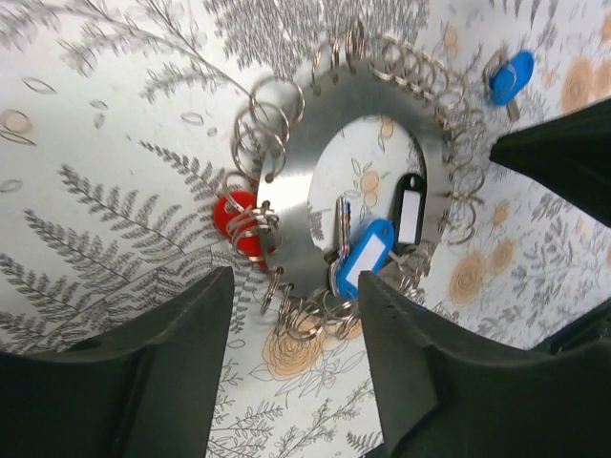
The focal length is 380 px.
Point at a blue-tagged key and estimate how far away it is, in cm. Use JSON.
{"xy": [369, 253], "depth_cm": 20.4}
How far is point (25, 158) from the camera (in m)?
0.126
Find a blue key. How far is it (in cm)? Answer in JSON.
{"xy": [514, 75], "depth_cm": 23.0}
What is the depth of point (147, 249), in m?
0.154
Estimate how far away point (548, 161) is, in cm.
20.5
